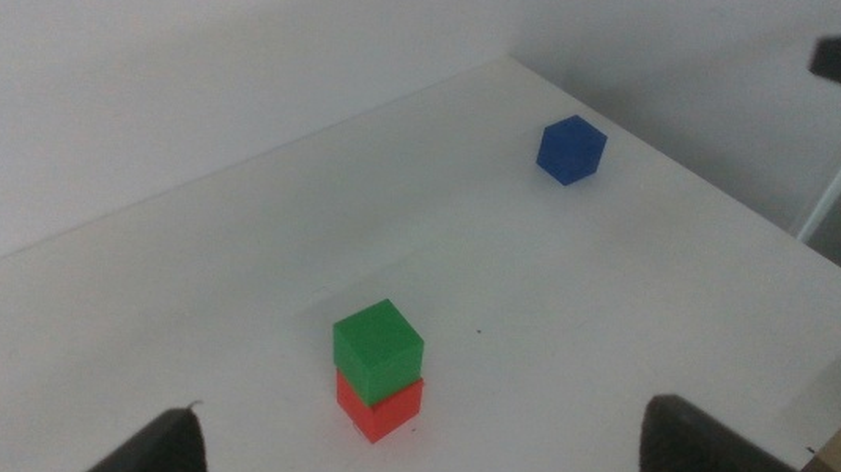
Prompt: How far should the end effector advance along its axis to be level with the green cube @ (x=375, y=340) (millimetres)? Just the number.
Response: 366

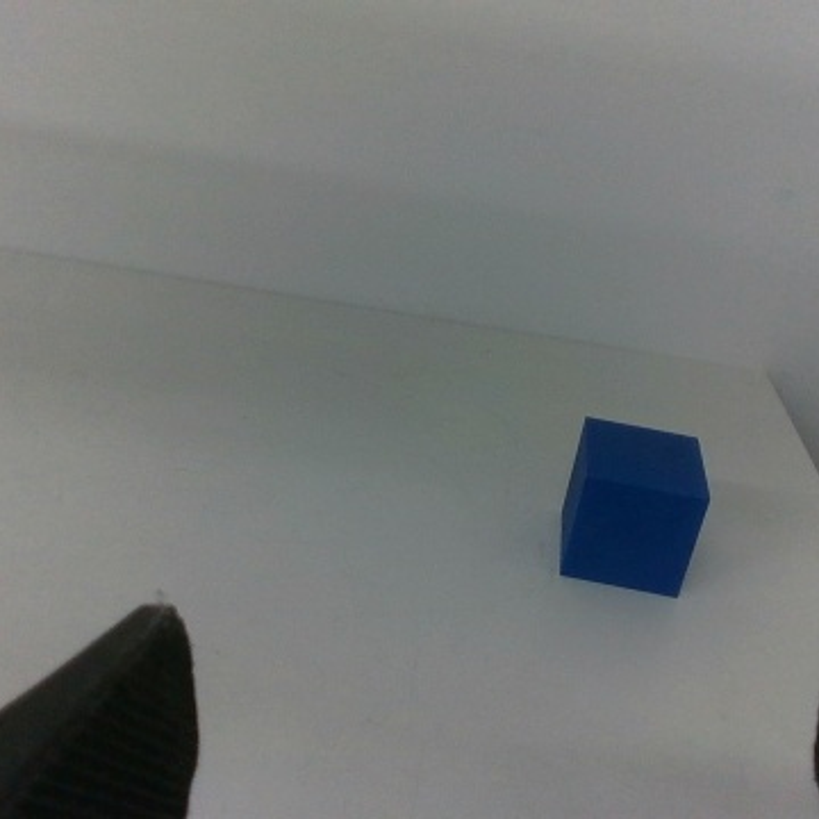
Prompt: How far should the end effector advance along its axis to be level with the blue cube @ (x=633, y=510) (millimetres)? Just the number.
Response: 259

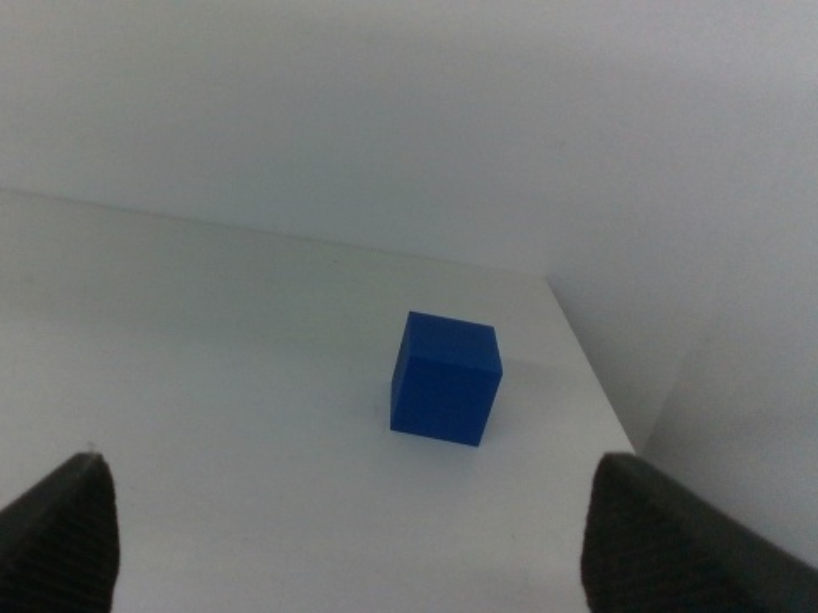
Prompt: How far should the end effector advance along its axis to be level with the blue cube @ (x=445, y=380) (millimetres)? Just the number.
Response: 259

